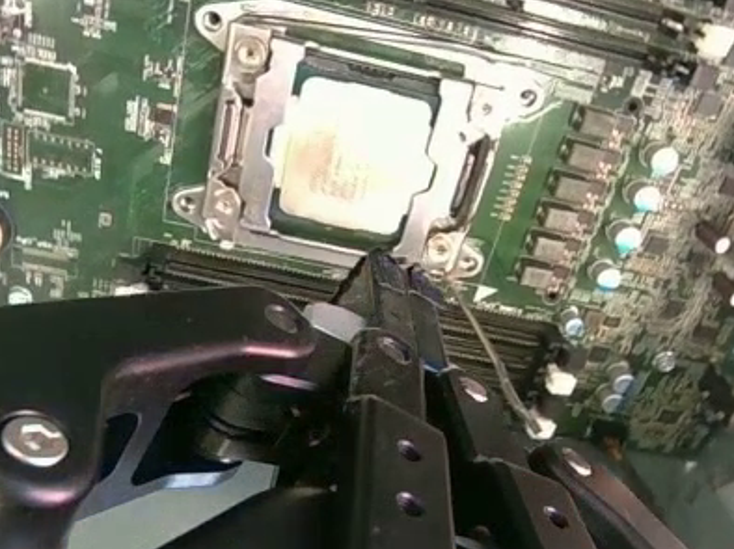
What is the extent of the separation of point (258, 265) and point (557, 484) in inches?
6.34

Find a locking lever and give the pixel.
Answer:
(494, 367)

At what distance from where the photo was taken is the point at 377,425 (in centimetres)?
9.2

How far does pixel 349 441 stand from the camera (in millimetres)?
90

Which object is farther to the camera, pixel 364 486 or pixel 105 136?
pixel 105 136

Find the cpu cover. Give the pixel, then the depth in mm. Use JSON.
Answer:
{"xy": [244, 118], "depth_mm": 219}

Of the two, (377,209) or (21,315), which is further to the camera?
(377,209)

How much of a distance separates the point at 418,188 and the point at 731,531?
14.3 centimetres

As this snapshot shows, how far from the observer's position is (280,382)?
10.7 cm

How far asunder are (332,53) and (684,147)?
11.2 cm

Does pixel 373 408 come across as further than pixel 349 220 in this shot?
No

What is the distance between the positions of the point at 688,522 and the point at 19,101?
251 mm

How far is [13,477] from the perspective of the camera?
62 millimetres

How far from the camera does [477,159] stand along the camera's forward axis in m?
0.230

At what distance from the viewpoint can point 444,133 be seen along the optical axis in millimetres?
221

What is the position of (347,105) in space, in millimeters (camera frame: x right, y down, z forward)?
(-6, -48, 216)

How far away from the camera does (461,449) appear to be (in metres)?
0.108

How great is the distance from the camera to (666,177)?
0.239 metres

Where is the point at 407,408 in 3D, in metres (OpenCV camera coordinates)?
(0.006, 0.019, 0.105)
